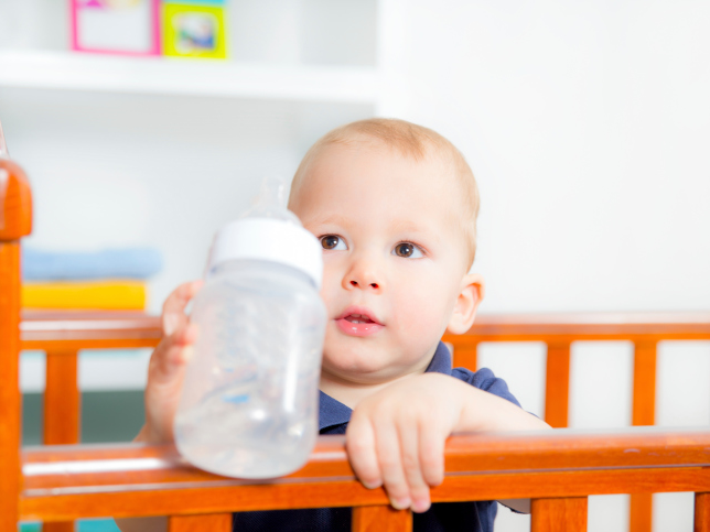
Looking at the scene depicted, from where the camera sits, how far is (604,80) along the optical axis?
1.62 meters

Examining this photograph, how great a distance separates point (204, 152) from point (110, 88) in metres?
0.37

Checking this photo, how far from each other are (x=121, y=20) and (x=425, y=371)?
3.10ft

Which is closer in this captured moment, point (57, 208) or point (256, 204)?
point (256, 204)

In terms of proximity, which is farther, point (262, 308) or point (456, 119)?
point (456, 119)

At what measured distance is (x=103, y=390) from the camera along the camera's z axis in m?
1.59

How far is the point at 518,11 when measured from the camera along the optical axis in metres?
1.57

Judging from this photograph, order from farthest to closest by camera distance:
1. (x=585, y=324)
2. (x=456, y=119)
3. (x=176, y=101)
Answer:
1. (x=456, y=119)
2. (x=176, y=101)
3. (x=585, y=324)

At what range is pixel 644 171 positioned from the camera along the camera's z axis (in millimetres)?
1642

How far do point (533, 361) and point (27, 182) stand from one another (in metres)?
1.44

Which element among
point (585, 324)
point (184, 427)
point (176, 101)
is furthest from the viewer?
point (176, 101)

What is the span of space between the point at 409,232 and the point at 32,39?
1.11 m

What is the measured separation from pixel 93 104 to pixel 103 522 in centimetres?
80

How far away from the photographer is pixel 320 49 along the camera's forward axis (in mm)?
1523

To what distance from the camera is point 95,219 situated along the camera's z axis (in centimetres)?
151

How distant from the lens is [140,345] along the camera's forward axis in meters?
1.01

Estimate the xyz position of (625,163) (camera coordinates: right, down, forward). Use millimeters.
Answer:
(620, -235, 1630)

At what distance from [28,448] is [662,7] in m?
1.67

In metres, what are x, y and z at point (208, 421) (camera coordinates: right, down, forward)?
(-0.09, 0.09, 0.42)

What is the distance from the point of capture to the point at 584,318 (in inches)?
43.6

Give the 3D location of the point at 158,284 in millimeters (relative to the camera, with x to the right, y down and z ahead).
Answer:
(-428, 41, 1537)

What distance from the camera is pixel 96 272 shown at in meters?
1.31
